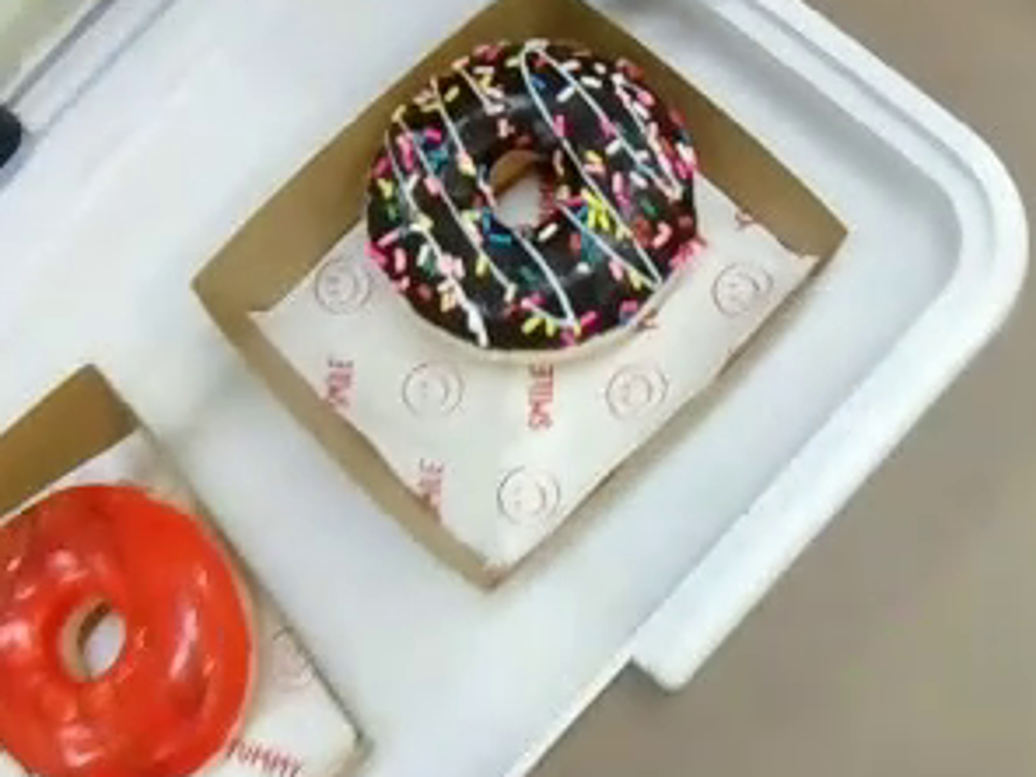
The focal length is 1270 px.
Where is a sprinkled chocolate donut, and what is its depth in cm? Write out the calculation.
Position in the image: (572, 281)
Edge pixels: (369, 197), (694, 197)
Apparent span = 694 - 369 = 325 px
Actual span ≈ 9.2 cm
Distance = focal length × actual span / apparent span = 1270 × 9.2 / 325 = 36.0 cm
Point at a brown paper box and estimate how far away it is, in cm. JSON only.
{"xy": [309, 215], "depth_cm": 35.9}
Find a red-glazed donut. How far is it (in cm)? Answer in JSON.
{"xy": [89, 554], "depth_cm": 32.2}
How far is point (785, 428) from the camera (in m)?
0.357
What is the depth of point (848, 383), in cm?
35.7
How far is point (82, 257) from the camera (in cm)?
37.8
